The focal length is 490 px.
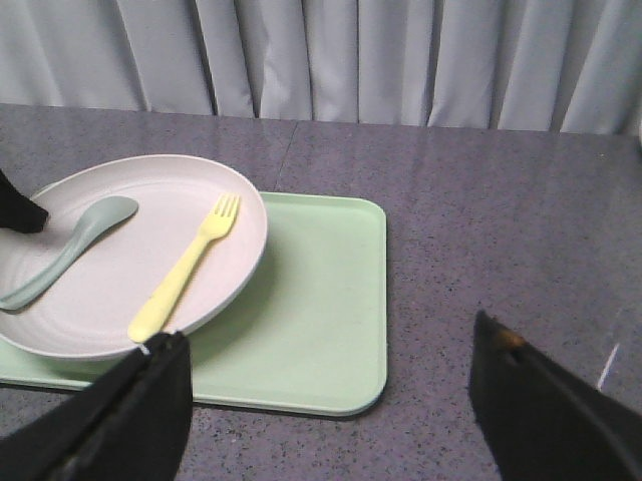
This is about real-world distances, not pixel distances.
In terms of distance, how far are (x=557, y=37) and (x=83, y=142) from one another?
0.641 meters

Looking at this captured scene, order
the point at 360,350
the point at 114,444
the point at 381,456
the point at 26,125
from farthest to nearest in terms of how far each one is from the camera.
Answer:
the point at 26,125 → the point at 360,350 → the point at 381,456 → the point at 114,444

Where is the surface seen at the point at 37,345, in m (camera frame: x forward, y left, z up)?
(0.351, 0.197, -0.082)

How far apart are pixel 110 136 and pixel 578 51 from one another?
64.1 cm

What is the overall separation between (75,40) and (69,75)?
0.060m

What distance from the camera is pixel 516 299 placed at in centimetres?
42.9

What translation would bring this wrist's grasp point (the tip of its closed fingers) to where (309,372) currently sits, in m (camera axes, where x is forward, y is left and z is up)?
(0.244, 0.009, -0.073)

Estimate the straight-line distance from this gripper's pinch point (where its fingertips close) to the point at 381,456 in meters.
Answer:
0.226

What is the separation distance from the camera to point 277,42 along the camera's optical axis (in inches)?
27.20

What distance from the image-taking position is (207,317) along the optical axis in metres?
0.355

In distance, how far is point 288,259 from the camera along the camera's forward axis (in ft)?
1.530

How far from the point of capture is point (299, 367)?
364 mm

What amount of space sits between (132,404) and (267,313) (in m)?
0.325

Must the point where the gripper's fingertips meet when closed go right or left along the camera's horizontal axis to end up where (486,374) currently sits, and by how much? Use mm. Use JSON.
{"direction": "right", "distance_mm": 33}

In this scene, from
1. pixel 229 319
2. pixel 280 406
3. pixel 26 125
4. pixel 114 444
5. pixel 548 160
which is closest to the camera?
pixel 114 444

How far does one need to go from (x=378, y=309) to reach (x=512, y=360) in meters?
0.322

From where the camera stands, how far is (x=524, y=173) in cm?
61.4

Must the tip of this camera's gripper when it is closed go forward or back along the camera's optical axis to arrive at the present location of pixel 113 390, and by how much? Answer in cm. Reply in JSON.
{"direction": "back", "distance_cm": 3.0}

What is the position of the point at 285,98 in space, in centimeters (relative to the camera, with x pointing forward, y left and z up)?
(73.7, 4.8, 19.4)

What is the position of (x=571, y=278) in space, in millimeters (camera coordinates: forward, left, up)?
(452, -230, -45)

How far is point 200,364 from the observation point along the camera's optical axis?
0.365m

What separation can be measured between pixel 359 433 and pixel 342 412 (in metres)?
0.017

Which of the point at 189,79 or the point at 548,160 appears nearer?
the point at 548,160

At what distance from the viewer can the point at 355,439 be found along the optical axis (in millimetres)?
320

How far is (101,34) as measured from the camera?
2.330 ft

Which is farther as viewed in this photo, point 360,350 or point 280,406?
point 360,350

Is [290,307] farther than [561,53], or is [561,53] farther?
[561,53]
